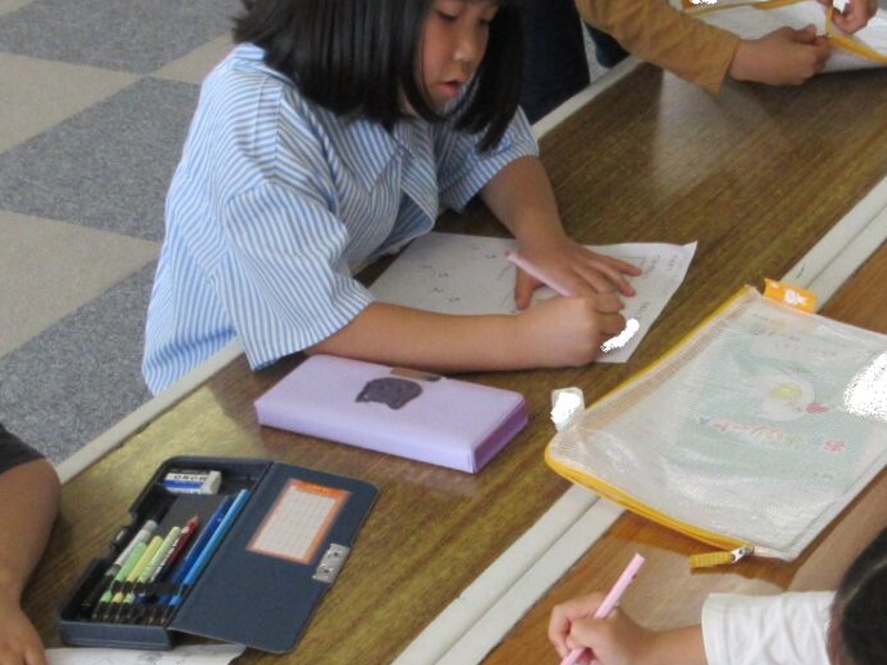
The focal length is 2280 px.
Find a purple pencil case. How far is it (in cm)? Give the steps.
Pixel: (393, 411)
Edge pixels: (266, 393), (522, 428)
Apparent size = √((522 − 266)² + (428 − 393)²) = 258 px
Physical size ≈ 18.9 cm
Depth = focal length × physical size / apparent size = 2280 × 18.9 / 258 = 167.0 cm
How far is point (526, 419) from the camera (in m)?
1.69
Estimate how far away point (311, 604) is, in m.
1.50
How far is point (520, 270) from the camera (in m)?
1.87
